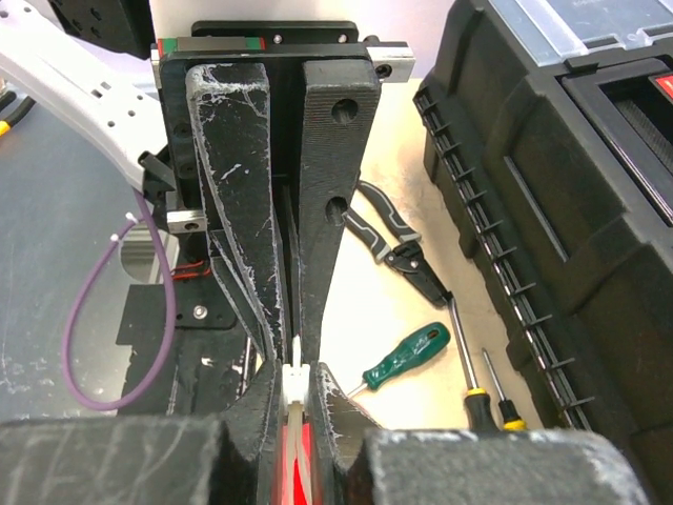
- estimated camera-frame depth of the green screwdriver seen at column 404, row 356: 404 millimetres
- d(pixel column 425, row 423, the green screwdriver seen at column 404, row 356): 58 millimetres
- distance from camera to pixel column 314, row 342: 158 millimetres
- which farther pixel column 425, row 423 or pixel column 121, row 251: Pixel column 121, row 251
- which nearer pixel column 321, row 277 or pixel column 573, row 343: Pixel column 321, row 277
